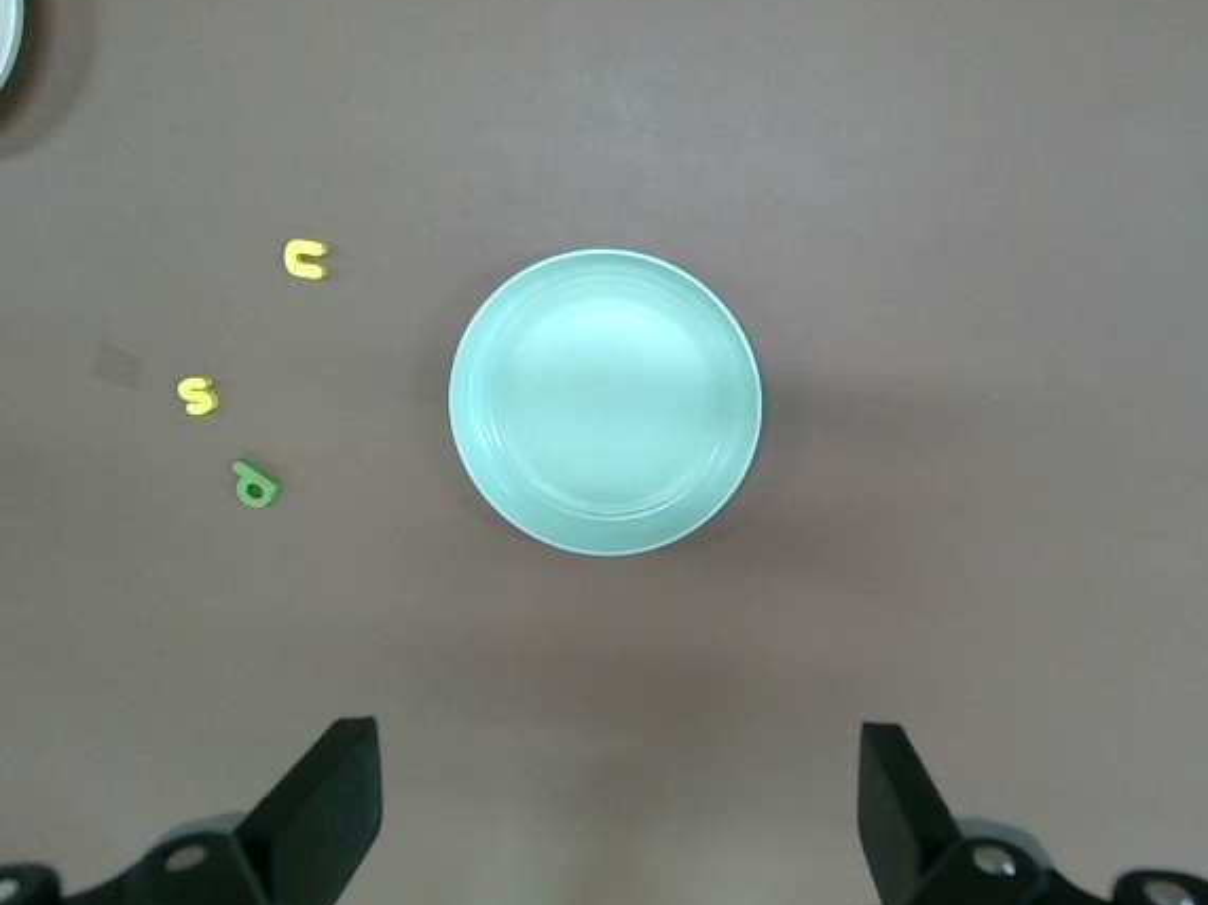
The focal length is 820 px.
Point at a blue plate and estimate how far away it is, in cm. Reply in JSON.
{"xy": [604, 400], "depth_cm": 54.1}
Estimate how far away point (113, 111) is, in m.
0.504
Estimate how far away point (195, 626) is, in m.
0.586
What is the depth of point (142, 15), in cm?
49.2
